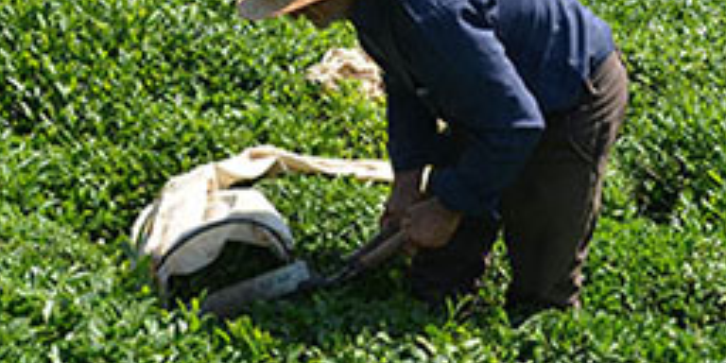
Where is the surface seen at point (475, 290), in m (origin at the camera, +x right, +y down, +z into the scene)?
(0.42, 0.41, 5.09)

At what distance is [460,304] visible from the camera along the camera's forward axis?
4.87 m

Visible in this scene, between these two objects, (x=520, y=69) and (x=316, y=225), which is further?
(x=316, y=225)

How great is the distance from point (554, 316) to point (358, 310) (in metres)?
0.70

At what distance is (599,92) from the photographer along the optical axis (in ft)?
15.2

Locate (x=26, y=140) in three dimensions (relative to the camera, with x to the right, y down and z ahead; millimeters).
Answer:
(-1563, -193, 6242)

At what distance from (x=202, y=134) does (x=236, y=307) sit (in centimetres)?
160

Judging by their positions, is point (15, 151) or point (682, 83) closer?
point (15, 151)

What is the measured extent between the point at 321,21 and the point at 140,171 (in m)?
2.11

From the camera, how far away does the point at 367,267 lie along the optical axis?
16.4 feet

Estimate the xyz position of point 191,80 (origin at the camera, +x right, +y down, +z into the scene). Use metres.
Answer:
(-0.89, -0.53, 6.97)

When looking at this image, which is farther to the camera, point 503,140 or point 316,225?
point 316,225

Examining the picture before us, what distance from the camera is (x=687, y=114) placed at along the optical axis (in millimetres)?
7081

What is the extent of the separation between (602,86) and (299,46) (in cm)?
321

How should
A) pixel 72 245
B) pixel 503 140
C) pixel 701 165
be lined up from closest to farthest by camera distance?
pixel 503 140 → pixel 72 245 → pixel 701 165

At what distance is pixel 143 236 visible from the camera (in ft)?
17.3

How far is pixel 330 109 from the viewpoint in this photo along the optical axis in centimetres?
698

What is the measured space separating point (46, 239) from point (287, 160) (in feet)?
3.66

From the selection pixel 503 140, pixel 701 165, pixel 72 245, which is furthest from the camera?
pixel 701 165

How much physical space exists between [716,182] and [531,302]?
193 centimetres

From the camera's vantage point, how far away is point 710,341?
481 cm

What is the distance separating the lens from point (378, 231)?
5.18 metres

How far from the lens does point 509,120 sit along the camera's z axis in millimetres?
4118
